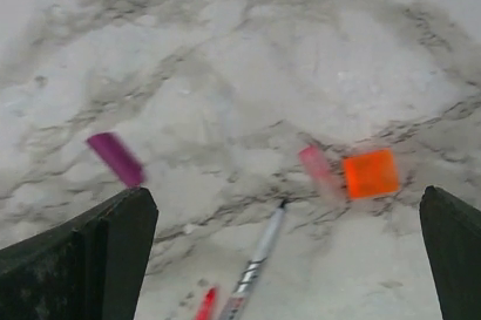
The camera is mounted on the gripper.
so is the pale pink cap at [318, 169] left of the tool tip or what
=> nope
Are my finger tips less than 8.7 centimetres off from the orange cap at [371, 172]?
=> nope
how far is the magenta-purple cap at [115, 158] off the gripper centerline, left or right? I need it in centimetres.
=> About 11.1 centimetres left.
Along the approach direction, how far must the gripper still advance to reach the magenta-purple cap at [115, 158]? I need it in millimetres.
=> About 95 millimetres, forward only.
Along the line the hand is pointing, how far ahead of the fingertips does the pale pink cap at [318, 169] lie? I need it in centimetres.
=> 9.6 centimetres more.
